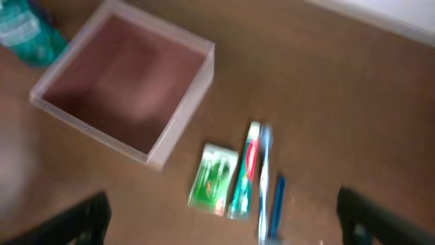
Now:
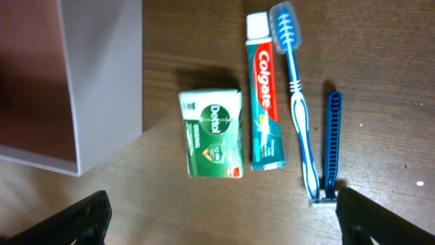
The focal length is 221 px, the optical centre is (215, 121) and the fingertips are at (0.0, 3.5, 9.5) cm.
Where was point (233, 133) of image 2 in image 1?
[227, 183]
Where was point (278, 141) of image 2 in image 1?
[248, 200]
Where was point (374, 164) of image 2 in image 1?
[298, 226]
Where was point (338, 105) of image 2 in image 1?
[282, 189]
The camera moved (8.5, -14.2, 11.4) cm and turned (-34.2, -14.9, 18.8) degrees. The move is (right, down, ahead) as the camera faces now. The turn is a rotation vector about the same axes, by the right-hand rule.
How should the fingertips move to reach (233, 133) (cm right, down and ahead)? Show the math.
In image 1: (227, 183)
Lens distortion: small
Without the rotation = (227, 183) rotated by (34.2, 14.9, -18.8) degrees = (287, 30)
Parallax in y = 30 - 133 = -103 px
Pixels from centre = 30 - 121 = -91 px
Depth = (focal length * move down - pixels from centre * move ahead) / parallax = (221 * (-14.2) - (-91) * 11.4) / (-103) = (-3138.2 - (-1037.4)) / (-103) = -2100.8 / (-103) = 20.4 cm
Right of the camera = (x - centre x) * depth / focal length = (233 - 215) * 20.4 / 221 = 1.7 cm
Down from the camera = (y - centre y) * depth / focal length = (133 - 121) * 20.4 / 221 = 1.1 cm
From the fingertips = (right, down, depth) - fingertips = (1.7, 1.1, 20.4) - (0.0, 3.5, 9.5) = (1.7, -2.4, 10.9) cm
Between the fingers? no
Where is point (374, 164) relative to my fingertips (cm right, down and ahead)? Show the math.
In image 1: (298, 226)
Lens distortion: small
Without the rotation = (298, 226) rotated by (34.2, 14.9, -18.8) degrees = (376, 48)
Parallax in y = 48 - 164 = -116 px
Pixels from centre = 48 - 121 = -73 px
Depth = (focal length * move down - pixels from centre * move ahead) / parallax = (221 * (-14.2) - (-73) * 11.4) / (-116) = (-3138.2 - (-832.2)) / (-116) = -2306 / (-116) = 19.9 cm
Right of the camera: about 14.5 cm
Down from the camera: about 3.9 cm
From the fingertips = (right, down, depth) - fingertips = (14.5, 3.9, 19.9) - (0.0, 3.5, 9.5) = (14.5, 0.4, 10.4) cm
Between the fingers? no
